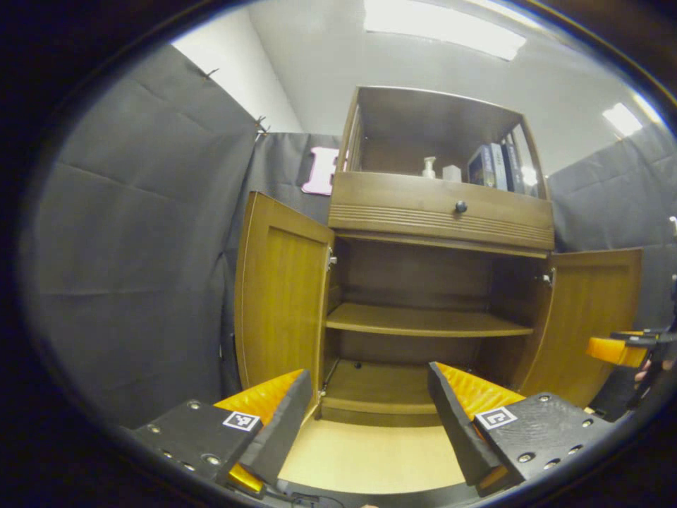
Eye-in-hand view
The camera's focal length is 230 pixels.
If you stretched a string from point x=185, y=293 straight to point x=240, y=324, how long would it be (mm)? roughly 760 mm
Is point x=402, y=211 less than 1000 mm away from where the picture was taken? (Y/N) Y
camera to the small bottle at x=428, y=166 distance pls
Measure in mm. Close to 683 mm.
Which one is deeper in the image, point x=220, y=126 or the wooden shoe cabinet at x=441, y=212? It would be point x=220, y=126.
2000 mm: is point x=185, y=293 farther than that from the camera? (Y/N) N
